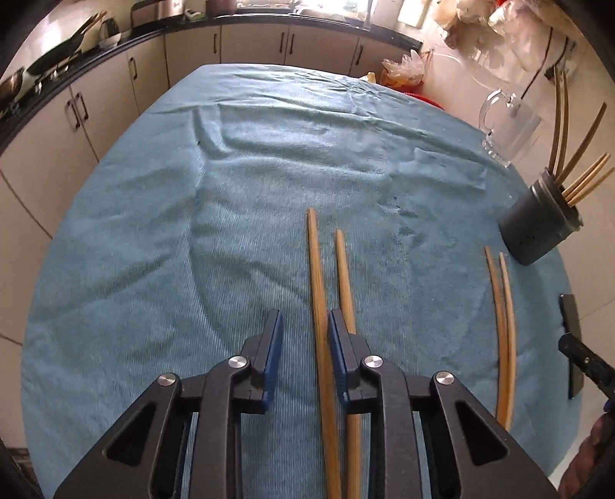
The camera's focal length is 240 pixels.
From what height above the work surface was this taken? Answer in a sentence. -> The camera is at 13.2 cm.
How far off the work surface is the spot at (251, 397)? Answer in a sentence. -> Its height is 5.1 cm.
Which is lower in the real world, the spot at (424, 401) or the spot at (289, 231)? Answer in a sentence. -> It's the spot at (289, 231).
